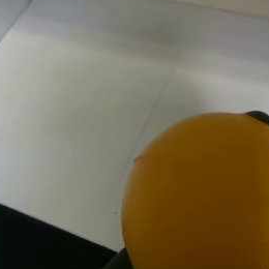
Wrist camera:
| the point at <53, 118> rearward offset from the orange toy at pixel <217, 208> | 0.185 metres |
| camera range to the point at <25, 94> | 0.276 metres |
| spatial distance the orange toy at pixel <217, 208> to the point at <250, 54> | 0.189 metres |
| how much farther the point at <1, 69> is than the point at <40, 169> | 0.059 metres |
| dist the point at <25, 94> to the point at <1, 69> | 0.040 metres |
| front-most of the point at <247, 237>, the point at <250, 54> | the point at <247, 237> |
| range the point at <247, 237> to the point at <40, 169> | 0.190 metres |
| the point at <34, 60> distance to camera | 0.292 metres |
